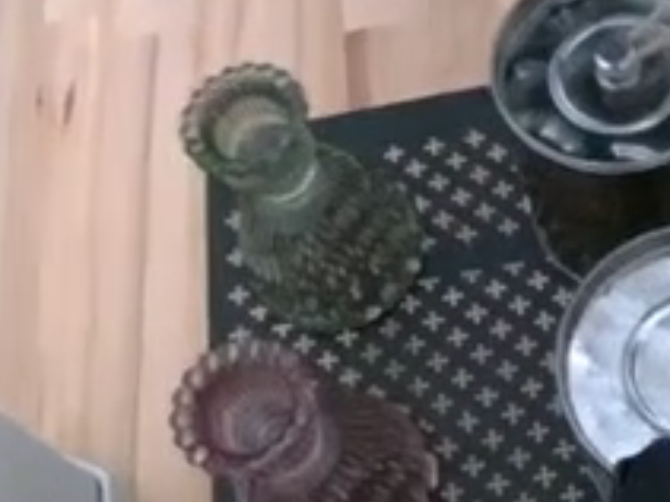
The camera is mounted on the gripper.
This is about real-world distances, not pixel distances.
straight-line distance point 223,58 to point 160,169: 77 millimeters
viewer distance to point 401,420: 352 millimeters
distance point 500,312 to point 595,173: 99 millimeters
